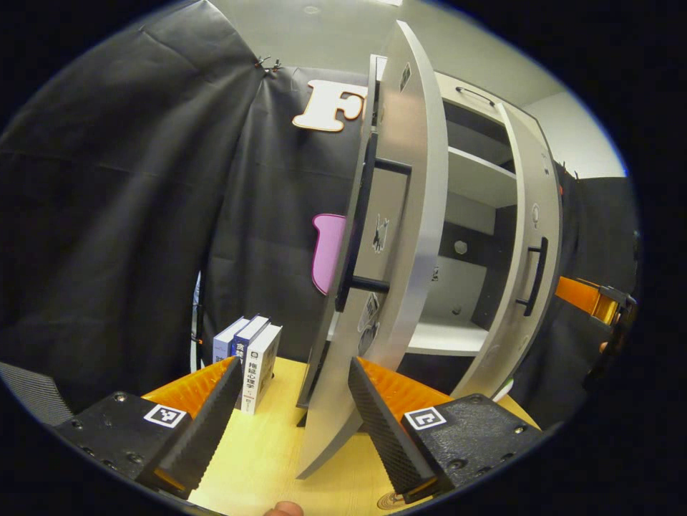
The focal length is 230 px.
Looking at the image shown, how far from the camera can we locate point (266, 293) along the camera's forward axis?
0.70 meters

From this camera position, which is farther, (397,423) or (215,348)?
(215,348)

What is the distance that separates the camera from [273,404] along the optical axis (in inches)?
18.55

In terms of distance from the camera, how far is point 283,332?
2.367 ft

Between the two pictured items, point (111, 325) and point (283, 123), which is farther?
point (283, 123)

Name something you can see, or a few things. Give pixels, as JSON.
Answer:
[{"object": "light wooden tabletop", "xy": [265, 459]}, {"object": "black bar handle", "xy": [360, 225]}]

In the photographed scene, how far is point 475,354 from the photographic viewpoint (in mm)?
375

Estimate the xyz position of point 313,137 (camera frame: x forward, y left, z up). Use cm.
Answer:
(66.5, 8.2, 45.5)

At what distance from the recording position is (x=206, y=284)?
0.61 metres

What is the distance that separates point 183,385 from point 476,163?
0.59 metres

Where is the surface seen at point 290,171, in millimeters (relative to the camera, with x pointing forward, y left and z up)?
(683, 161, 321)

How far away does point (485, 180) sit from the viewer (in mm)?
480

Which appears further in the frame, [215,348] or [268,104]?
[268,104]

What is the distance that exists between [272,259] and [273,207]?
18.8cm

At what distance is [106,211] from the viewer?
0.783 feet

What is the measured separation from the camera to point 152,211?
352 mm

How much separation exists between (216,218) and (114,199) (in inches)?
13.97

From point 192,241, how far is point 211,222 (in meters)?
0.10
